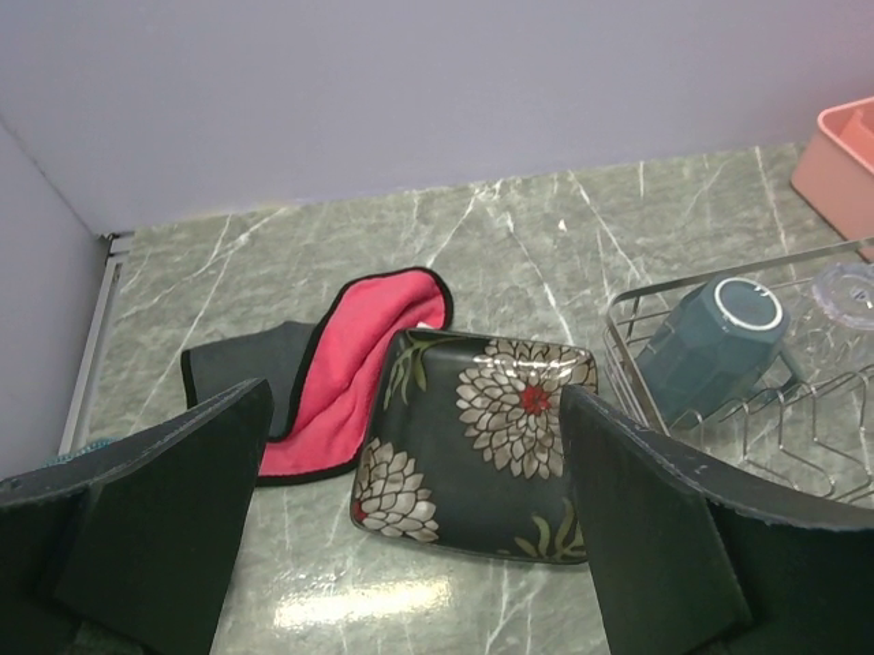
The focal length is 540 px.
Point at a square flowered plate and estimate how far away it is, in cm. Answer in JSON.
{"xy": [462, 471], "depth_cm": 45.4}
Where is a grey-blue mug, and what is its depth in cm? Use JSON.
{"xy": [705, 360], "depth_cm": 38.0}
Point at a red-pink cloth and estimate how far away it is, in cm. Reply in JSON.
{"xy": [377, 306], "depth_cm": 52.6}
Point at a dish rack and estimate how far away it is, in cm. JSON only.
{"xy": [802, 440], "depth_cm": 46.2}
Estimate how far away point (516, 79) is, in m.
0.558
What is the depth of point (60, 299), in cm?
57.0
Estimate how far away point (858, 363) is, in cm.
43.8
